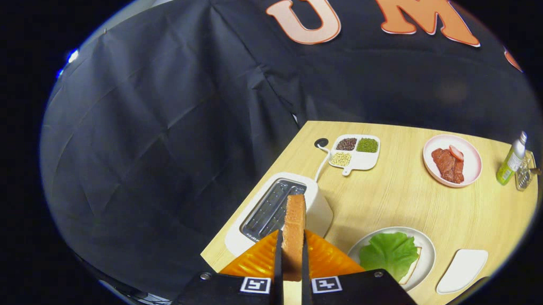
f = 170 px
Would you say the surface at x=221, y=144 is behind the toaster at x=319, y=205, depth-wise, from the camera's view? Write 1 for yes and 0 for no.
1
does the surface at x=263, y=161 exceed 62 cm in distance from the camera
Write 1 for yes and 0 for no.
1
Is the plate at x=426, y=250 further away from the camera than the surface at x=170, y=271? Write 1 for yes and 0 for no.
0
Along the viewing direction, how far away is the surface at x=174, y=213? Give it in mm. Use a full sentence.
Measured from the camera, the surface at x=174, y=213 is 745 mm away.
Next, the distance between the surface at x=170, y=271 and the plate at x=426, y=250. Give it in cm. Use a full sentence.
The 3D distance between the surface at x=170, y=271 and the plate at x=426, y=250 comes to 119.7 cm.
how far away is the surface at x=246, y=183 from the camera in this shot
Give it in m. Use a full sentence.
The distance between the lens and the surface at x=246, y=183 is 1.038 m.
